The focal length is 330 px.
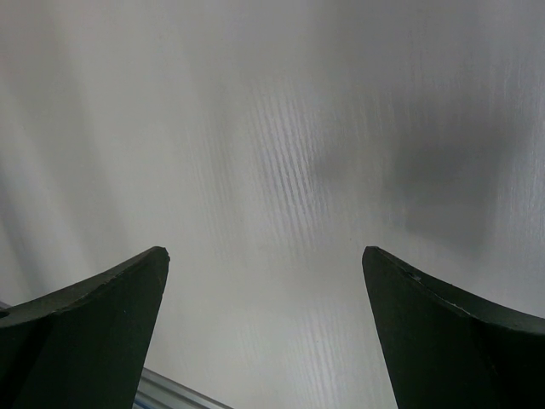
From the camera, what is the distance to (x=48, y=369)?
7.3cm

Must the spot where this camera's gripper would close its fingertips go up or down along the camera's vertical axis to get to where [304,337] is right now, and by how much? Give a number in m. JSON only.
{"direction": "down", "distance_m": 0.066}

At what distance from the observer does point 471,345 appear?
0.07 metres

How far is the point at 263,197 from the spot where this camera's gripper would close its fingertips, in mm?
55

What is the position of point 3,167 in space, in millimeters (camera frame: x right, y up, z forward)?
(-313, 47, 384)

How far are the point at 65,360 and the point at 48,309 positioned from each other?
0.041 ft

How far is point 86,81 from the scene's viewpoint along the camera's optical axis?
0.815 ft

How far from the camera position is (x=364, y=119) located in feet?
0.49

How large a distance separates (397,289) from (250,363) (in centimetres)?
18.9

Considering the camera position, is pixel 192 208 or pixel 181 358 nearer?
pixel 192 208

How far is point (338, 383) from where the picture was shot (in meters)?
0.22

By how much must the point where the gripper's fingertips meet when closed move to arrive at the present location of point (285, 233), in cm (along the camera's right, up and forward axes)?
(1.2, 0.5, 4.8)

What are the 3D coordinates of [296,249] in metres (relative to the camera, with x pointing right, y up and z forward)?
(0.014, -0.025, 0.197)

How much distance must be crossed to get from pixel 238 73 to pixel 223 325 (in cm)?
18.5

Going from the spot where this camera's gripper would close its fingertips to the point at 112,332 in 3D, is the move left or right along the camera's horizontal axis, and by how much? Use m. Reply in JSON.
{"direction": "left", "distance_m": 0.045}

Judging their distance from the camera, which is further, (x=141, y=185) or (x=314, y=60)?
(x=141, y=185)

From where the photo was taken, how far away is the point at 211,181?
0.704 ft

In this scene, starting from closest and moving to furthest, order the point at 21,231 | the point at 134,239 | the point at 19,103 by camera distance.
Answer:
the point at 134,239, the point at 19,103, the point at 21,231

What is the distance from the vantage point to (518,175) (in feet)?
0.42

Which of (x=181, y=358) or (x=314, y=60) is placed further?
(x=181, y=358)

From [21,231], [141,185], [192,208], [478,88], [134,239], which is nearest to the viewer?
[478,88]

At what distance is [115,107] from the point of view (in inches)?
9.48

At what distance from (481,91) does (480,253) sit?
6.8cm

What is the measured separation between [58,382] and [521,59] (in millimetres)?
169

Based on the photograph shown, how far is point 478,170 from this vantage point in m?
0.13

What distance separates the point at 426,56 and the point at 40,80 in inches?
11.92

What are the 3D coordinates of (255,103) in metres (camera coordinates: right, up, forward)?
(-0.009, 0.055, 0.178)
